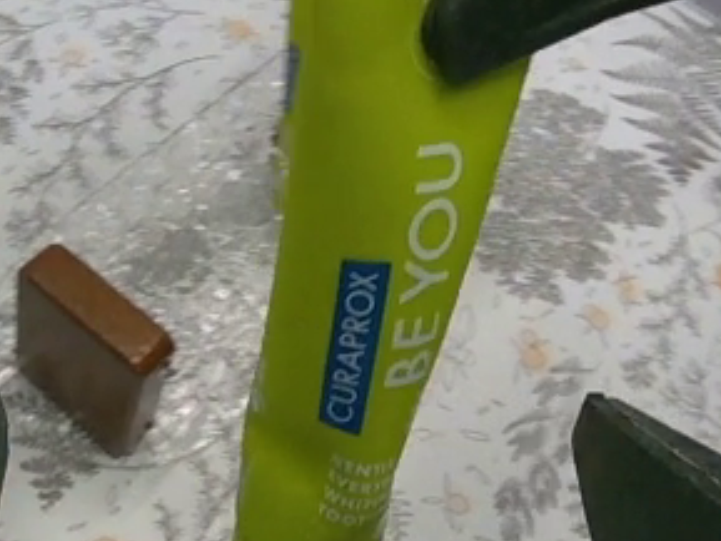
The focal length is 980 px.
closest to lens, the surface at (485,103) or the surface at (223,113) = surface at (485,103)
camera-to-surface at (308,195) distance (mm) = 146
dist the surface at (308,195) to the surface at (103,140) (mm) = 347
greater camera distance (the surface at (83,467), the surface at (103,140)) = surface at (103,140)
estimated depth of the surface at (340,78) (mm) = 134
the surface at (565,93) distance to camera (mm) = 585
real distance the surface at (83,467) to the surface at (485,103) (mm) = 286
